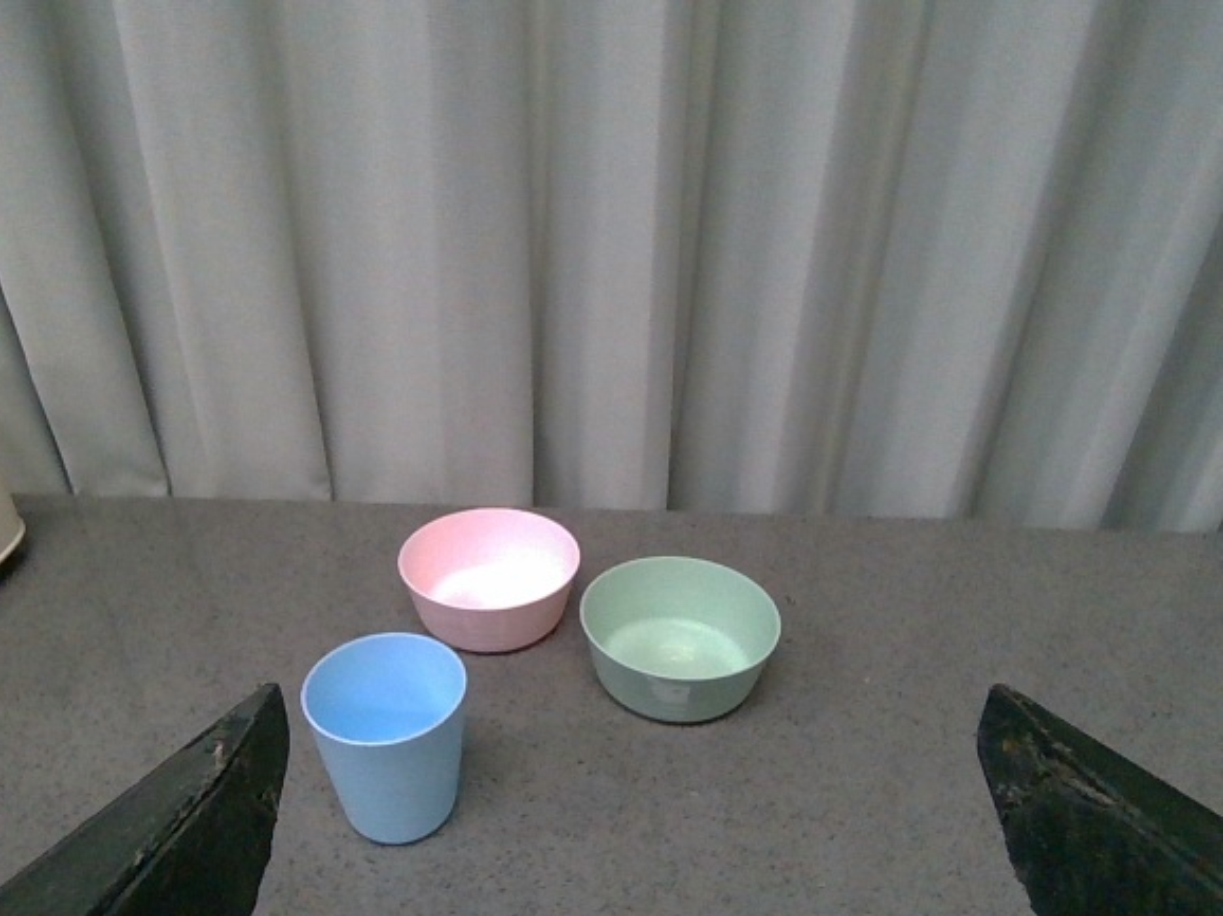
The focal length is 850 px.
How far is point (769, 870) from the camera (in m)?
0.404
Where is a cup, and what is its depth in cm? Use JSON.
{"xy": [384, 699], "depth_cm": 44.3}
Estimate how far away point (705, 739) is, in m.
0.479
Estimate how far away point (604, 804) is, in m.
0.439
